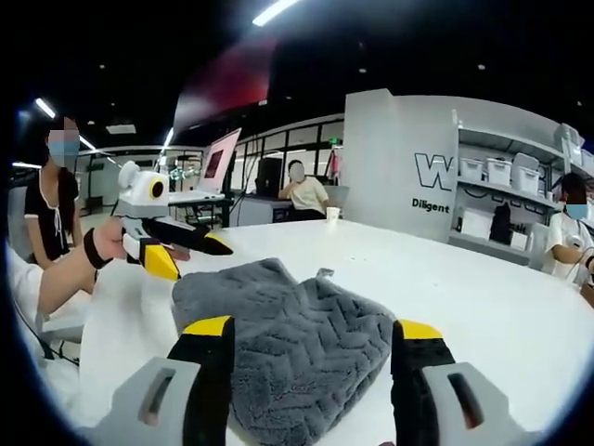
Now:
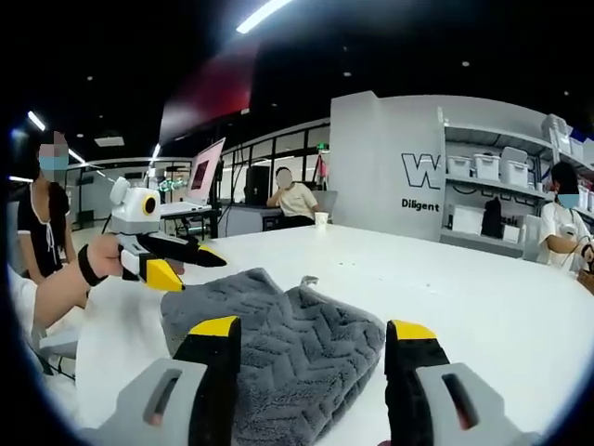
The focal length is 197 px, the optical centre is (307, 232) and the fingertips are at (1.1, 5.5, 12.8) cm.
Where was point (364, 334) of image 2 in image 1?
[378, 327]
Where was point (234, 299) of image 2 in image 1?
[248, 288]
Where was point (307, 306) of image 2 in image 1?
[324, 297]
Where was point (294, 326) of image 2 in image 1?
[310, 316]
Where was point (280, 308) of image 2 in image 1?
[297, 297]
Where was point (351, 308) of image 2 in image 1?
[366, 300]
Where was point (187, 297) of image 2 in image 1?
[200, 284]
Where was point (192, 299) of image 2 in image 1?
[206, 286]
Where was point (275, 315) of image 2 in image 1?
[292, 304]
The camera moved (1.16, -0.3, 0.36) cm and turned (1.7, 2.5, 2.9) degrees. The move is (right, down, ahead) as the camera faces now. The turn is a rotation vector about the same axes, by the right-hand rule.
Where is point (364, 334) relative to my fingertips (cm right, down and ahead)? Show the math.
In image 1: (378, 327)
Lens distortion: too large to triangulate
Depth by eye ~ 15.2 cm
Right of the camera ~ 5.0 cm
Down from the camera ~ 9.1 cm
Offset = (right, down, depth) - fingertips = (5.0, 9.1, 15.2) - (1.1, 5.5, 12.8) = (3.9, 3.6, 2.4) cm
Would closing now pinch that exact spot? no
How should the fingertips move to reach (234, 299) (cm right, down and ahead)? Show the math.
In image 1: (248, 288)
Lens distortion: small
With the camera's turn undone = (248, 288) rotated by (-1.7, -2.5, -2.9) degrees = (241, 298)
Shift in x = 241 - 234 = 7 px, too small to triangulate
Depth by eye ~ 22.4 cm
Right of the camera ~ -9.2 cm
Down from the camera ~ 8.5 cm
Offset = (right, down, depth) - fingertips = (-9.2, 8.5, 22.4) - (1.1, 5.5, 12.8) = (-10.3, 3.0, 9.6) cm
Would closing now pinch that exact spot? no
